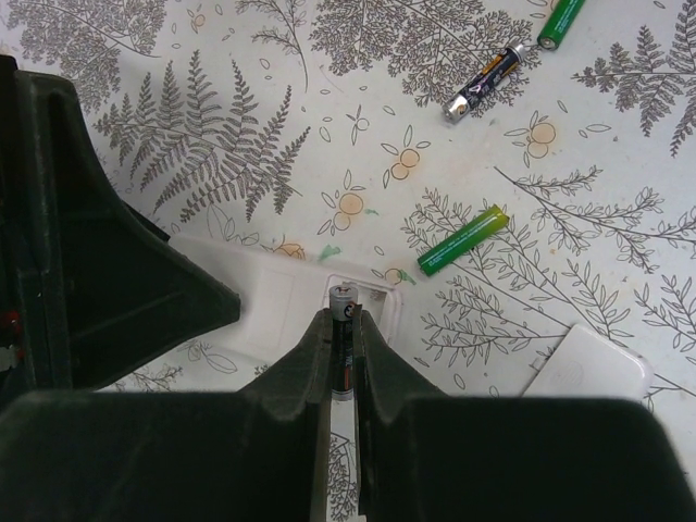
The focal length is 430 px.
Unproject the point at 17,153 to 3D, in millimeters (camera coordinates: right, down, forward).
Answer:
(-91, -31, 116)

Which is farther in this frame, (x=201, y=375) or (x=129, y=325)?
(x=201, y=375)

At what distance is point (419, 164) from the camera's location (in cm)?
20.8

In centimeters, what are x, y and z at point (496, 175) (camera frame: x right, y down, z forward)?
(6.8, -4.1, 19.5)

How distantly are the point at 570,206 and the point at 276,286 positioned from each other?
0.14 m

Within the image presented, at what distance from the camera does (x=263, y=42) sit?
0.24m

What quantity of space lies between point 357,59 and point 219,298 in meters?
0.14

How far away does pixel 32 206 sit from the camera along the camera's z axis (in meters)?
0.12

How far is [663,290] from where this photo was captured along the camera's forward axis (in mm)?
171

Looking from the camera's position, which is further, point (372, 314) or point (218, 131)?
point (218, 131)

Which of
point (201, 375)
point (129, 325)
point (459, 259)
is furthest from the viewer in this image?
point (201, 375)

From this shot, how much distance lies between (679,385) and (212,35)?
0.30 metres

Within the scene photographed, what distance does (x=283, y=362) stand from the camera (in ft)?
0.32

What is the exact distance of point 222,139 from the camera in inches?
9.72

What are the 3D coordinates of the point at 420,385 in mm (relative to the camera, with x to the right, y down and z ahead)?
(14, 23, 84)

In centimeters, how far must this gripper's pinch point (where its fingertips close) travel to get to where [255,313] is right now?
7.5

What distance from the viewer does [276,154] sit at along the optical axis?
0.23m

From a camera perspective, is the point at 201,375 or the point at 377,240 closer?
the point at 377,240

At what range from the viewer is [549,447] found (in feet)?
0.10

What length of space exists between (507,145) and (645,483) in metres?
0.19

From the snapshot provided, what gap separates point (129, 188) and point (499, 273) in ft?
0.74

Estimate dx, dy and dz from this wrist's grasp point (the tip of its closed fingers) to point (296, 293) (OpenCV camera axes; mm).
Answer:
(-23, -6, 55)

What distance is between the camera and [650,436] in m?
0.03

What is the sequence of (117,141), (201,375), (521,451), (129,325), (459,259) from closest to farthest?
(521,451) → (129,325) → (459,259) → (201,375) → (117,141)

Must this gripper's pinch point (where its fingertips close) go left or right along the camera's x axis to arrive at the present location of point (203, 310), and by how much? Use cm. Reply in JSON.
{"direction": "left", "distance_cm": 6.1}

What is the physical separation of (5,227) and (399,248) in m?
0.15

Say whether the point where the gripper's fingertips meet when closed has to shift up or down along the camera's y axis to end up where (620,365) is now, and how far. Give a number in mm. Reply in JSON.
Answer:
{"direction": "down", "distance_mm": 21}
